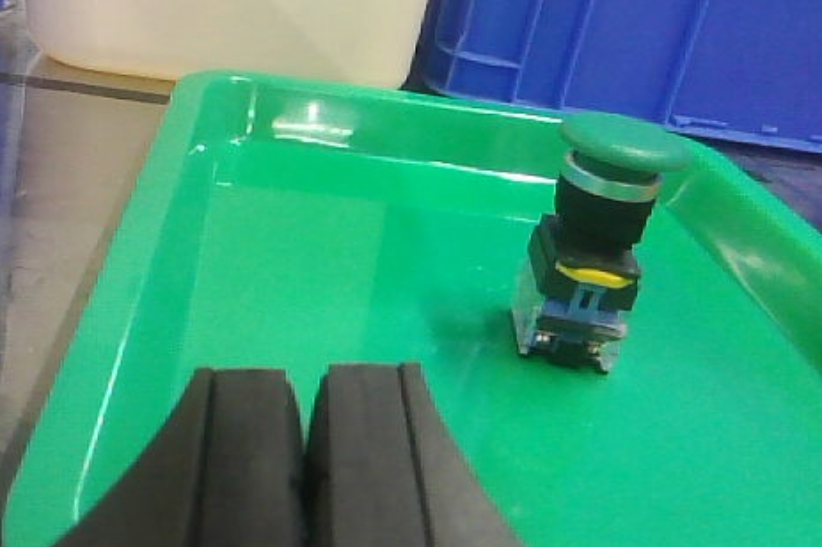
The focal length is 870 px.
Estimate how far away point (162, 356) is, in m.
0.247
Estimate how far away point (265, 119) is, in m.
0.421
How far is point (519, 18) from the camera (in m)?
0.502
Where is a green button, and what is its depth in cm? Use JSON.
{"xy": [622, 142], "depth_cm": 25.1}
